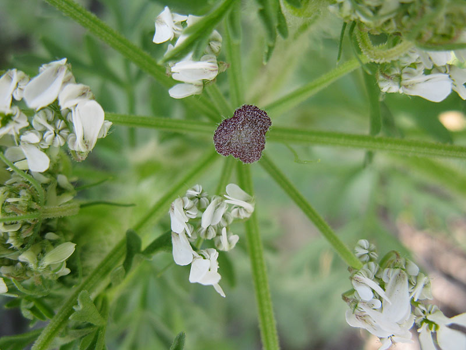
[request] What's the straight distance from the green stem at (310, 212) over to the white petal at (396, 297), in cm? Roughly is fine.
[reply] They're about 1 centimetre apart.
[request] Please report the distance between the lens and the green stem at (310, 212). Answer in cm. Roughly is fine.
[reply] 6 centimetres or so.
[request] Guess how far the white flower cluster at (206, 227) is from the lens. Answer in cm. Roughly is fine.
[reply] That's 6 centimetres.
